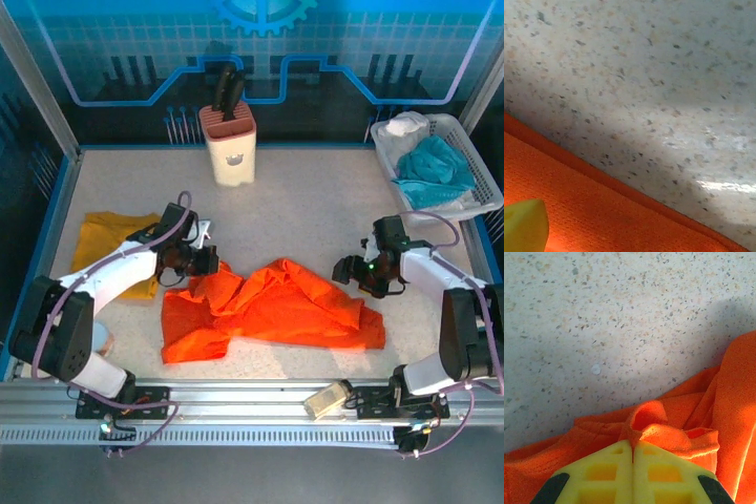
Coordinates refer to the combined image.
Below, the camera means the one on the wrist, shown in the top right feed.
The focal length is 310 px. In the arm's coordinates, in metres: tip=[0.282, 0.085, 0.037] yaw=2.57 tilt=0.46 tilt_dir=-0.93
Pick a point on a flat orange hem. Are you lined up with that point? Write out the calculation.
Flat orange hem: at (556, 200)
Spot straight below the gripper: (685, 170)
Gap right in the image ≈ -0.040 m
Gap up in the image ≈ -0.007 m
Image right, in the arm's axes = (cos(yaw), sin(yaw)) = (cos(2.57), sin(2.57)) = (-0.841, 0.541)
Image up, in the arm's axes = (-sin(yaw), cos(yaw)) = (-0.541, -0.841)
Move = gap right × image right + gap up × image up = -0.040 × (-0.841, 0.541) + (-0.007) × (-0.541, -0.841) = (0.037, -0.016) m
Target = tip + move = (0.282, 0.085) + (0.037, -0.016) = (0.319, 0.069) m
Length of the move = √(0.037² + (-0.016)²) = 0.040 m
Lined up (within 0.02 m)? 0.040 ≥ 0.02, so no
